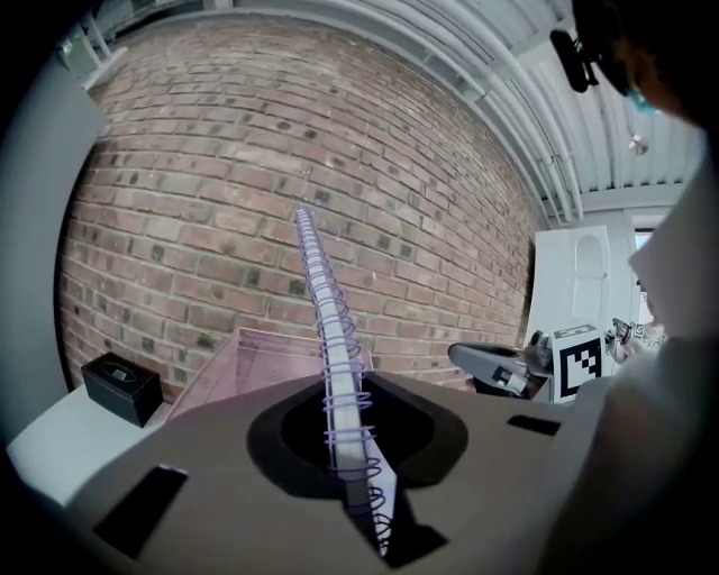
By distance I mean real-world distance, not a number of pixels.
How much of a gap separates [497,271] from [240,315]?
1.07 meters

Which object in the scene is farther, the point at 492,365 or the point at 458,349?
the point at 458,349

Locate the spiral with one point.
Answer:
[327, 327]

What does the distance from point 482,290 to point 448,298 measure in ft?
0.84

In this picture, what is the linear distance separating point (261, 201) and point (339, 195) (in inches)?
7.71

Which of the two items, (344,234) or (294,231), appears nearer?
(294,231)

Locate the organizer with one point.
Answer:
[253,361]

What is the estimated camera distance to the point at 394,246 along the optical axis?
1.580 ft

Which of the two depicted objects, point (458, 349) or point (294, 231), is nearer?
point (458, 349)

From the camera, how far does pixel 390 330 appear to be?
1.626ft

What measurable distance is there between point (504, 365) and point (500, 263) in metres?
0.86

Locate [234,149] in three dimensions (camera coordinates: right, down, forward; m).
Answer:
(-0.309, -0.348, 0.298)

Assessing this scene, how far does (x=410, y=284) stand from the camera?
512 mm

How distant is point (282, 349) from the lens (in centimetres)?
38.0

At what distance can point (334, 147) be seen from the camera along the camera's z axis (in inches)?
15.46

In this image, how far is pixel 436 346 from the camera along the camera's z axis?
0.58 m

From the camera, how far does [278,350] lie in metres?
0.38

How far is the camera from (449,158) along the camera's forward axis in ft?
1.85

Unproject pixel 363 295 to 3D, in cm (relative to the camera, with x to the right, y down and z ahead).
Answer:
(1.6, 2.2, 45.5)
